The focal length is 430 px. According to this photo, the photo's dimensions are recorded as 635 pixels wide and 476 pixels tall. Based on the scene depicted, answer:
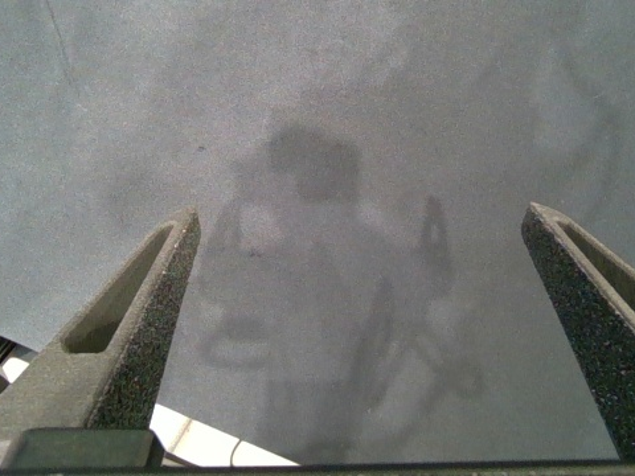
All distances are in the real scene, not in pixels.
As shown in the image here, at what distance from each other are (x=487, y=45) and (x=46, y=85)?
0.209 m

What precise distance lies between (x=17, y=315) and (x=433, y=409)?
0.760 feet

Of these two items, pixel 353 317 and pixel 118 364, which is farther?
pixel 353 317

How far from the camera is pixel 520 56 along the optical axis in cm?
20.5

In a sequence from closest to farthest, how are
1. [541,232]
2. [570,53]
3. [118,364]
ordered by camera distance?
[118,364] < [541,232] < [570,53]

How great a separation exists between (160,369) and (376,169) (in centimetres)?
14.9

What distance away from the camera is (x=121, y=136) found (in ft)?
0.684

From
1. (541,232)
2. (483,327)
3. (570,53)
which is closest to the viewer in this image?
(541,232)

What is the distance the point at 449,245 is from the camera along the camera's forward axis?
22.4 centimetres

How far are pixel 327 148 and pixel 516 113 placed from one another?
0.314 feet

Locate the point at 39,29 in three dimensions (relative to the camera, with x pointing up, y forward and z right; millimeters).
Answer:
(95, 197, -127)

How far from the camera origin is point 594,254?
99 mm

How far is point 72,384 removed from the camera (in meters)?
0.071

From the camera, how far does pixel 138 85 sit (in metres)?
0.203

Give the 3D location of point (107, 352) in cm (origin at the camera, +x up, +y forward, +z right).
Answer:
(-2.0, 7.6, -3.7)

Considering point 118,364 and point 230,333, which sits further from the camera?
point 230,333

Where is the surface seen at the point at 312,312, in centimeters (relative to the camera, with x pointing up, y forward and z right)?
(-4.0, 23.1, -0.2)

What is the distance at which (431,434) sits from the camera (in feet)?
0.812

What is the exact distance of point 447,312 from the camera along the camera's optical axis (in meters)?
0.232

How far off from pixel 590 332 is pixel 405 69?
0.153 m

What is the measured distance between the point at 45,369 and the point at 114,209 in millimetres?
157

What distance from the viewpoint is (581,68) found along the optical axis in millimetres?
207
